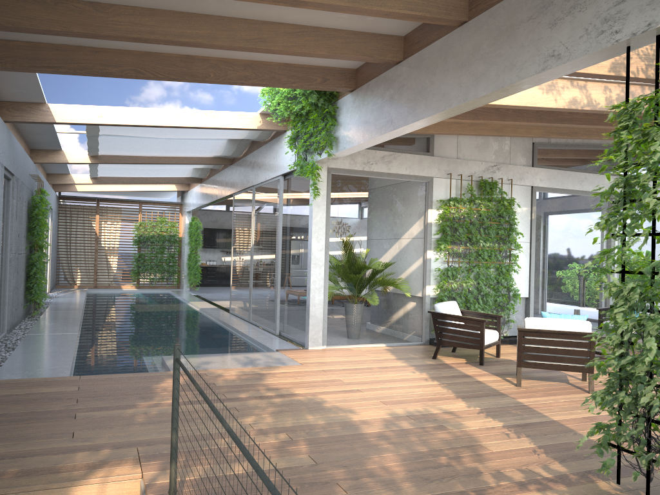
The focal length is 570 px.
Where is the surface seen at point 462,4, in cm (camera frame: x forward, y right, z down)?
(489, 113, -208)

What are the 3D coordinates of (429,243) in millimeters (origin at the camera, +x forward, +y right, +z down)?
(9020, 1571, -56)

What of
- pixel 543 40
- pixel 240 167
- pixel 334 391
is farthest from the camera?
pixel 240 167

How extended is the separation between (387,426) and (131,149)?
8825 mm

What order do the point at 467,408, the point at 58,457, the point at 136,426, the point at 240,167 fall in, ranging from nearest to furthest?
the point at 58,457
the point at 136,426
the point at 467,408
the point at 240,167

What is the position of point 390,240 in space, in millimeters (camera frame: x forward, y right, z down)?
(8809, 939, -104)

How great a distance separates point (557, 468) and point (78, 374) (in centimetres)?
520

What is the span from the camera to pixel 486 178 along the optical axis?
9.42m

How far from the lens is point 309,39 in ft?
18.2

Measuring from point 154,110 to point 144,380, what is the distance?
14.6 ft

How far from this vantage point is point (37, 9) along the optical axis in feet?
15.3

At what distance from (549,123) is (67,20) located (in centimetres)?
631

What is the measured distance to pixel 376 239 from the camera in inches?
343

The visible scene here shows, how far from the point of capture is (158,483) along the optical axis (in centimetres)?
337

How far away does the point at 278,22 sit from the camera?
5439 millimetres

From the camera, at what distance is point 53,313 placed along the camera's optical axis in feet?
38.8

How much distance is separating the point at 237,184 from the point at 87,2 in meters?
7.95

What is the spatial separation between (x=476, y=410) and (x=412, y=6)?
356 cm

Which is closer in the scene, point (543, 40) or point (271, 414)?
point (543, 40)

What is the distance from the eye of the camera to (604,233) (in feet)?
34.4

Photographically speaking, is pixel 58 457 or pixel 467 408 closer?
pixel 58 457

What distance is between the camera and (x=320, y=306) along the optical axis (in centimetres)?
830

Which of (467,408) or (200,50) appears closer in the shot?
(467,408)
